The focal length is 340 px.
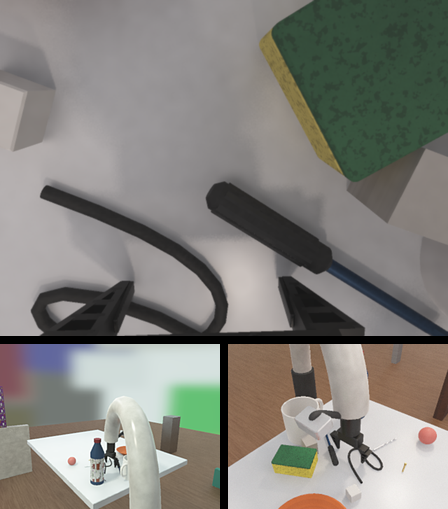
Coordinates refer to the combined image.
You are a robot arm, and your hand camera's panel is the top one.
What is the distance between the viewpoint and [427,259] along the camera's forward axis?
0.502 feet

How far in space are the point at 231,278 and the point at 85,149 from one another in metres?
0.087

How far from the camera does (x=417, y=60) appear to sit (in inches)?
4.00

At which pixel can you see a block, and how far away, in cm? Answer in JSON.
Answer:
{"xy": [409, 194], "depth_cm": 11.2}

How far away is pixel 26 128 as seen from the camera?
124 mm

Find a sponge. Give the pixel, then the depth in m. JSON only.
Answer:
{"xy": [364, 78], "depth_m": 0.103}

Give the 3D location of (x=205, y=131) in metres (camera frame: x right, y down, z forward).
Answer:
(-0.008, -0.015, 0.143)

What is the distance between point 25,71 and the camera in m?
0.135

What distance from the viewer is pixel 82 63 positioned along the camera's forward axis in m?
0.135

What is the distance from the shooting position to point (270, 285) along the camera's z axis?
16.1 centimetres

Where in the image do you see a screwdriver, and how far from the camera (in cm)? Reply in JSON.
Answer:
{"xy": [300, 247], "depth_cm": 14.1}

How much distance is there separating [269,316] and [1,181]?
13.6cm

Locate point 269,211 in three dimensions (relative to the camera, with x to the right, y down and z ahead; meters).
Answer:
(0.019, 0.018, 0.142)

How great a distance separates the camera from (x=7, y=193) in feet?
0.482

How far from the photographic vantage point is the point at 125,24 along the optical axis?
0.433ft
